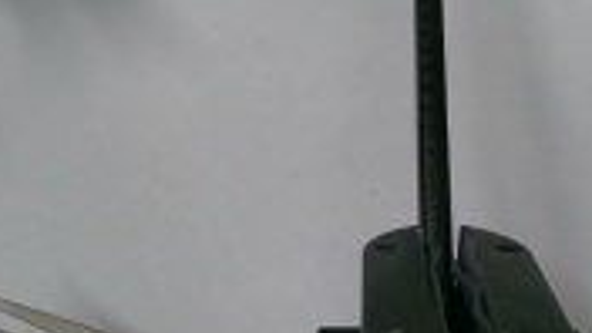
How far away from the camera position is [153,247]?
182 mm

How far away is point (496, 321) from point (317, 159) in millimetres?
112

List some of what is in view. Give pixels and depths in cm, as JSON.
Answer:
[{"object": "black chopstick", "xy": [428, 31], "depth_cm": 12.1}]

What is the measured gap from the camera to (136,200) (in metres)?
0.194

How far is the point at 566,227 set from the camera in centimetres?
15.2

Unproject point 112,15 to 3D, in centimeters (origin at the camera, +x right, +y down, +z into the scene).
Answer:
(-5.8, -4.8, 24.6)

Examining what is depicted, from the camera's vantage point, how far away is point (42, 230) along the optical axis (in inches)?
7.74

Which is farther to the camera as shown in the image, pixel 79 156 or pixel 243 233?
pixel 79 156

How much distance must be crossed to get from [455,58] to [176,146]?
78 millimetres

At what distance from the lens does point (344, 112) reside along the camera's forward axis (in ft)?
0.626

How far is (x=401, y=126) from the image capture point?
18.3 cm

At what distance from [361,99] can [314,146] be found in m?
0.018

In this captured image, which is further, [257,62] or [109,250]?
[257,62]

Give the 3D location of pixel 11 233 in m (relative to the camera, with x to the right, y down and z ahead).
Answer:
(-0.074, 0.018, 0.199)

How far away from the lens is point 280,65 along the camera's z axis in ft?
0.684

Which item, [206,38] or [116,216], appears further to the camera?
[206,38]

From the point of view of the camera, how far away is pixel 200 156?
19.6cm

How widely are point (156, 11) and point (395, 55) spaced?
0.276 ft
